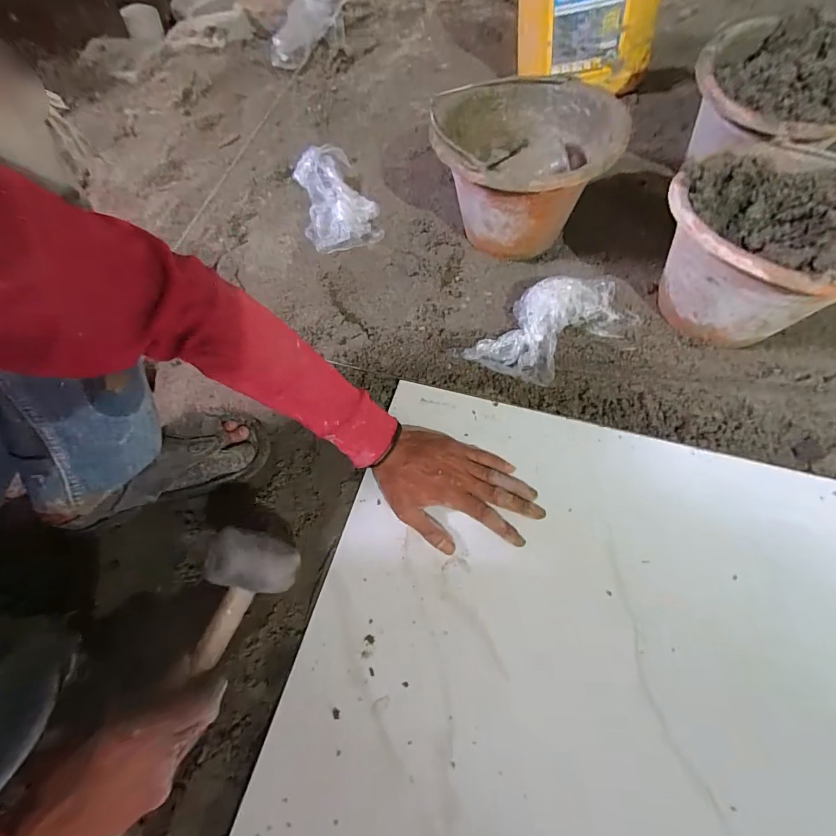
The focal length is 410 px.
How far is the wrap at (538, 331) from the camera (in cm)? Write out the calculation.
Endpoints: (481, 366), (615, 280)
Physical size ≈ 22.2 cm
Apparent size = √((615 − 481)² + (366 − 280)²) = 159 px
Depth = focal length × physical size / apparent size = 410 × 22.2 / 159 = 57.2 cm
